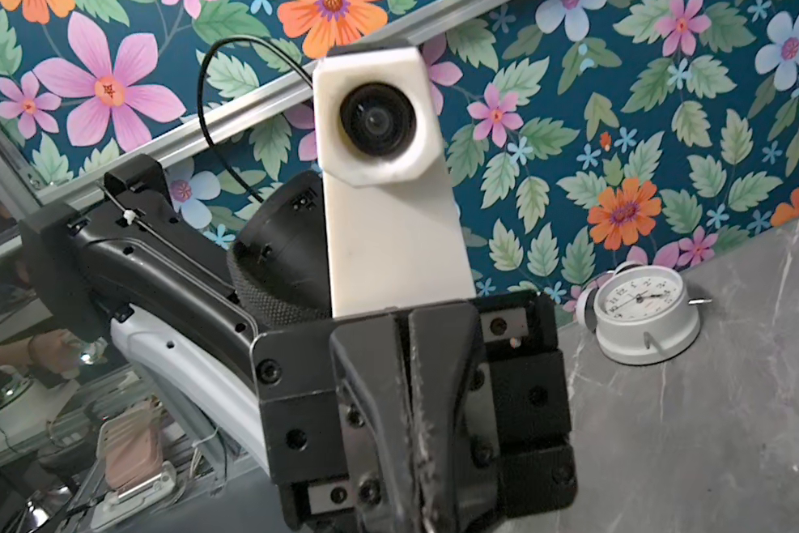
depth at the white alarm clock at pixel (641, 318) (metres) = 0.598
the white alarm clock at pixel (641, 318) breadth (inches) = 4.4
